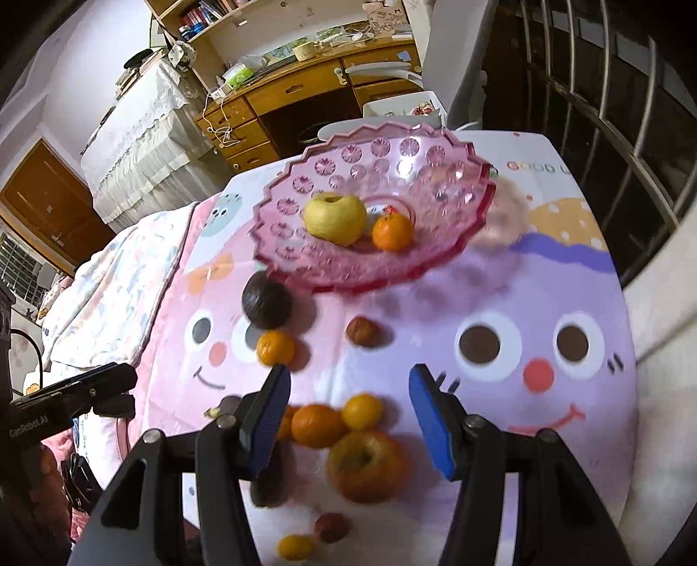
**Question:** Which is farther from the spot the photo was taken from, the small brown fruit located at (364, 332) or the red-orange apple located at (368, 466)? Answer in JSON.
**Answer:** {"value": "small brown fruit"}

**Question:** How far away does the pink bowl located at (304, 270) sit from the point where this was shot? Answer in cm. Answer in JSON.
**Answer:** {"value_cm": 26.4}

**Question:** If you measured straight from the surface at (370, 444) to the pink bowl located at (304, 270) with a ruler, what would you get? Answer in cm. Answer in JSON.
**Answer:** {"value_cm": 17.3}

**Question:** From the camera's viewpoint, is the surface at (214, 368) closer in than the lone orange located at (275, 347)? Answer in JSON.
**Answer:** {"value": false}

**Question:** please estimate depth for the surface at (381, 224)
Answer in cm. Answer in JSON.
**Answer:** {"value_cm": 26.9}

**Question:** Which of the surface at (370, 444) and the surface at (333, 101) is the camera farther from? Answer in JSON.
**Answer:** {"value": "surface at (333, 101)"}

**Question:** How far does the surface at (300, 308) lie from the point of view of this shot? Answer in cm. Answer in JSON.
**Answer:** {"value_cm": 30.4}

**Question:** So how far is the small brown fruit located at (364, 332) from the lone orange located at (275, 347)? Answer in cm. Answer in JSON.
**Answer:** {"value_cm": 9.0}

